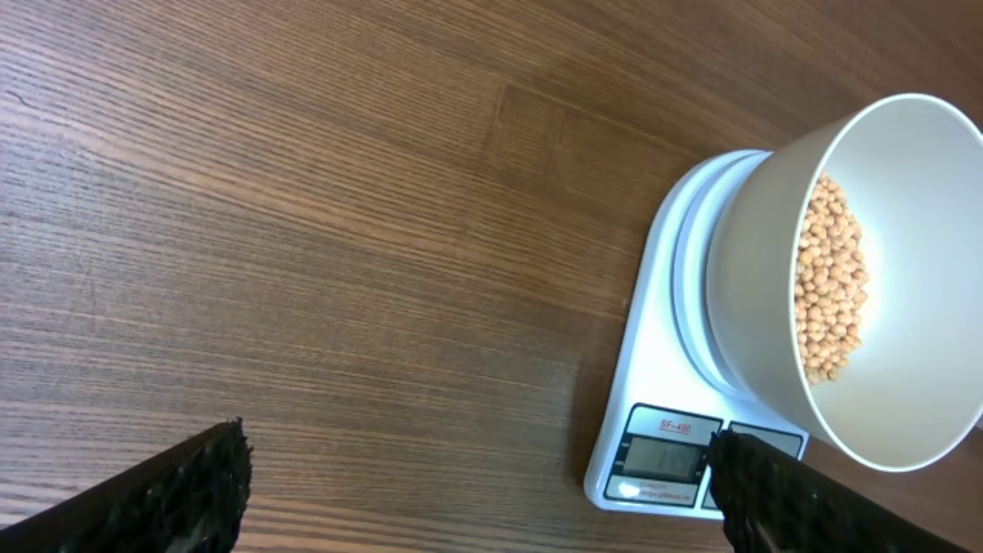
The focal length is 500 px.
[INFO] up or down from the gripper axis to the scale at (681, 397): down
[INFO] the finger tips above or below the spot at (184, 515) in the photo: above
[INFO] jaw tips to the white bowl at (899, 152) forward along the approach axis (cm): 18.6
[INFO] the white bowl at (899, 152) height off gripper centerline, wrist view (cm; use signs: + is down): -1.8
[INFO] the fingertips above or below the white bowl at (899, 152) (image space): below
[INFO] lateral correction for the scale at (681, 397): right
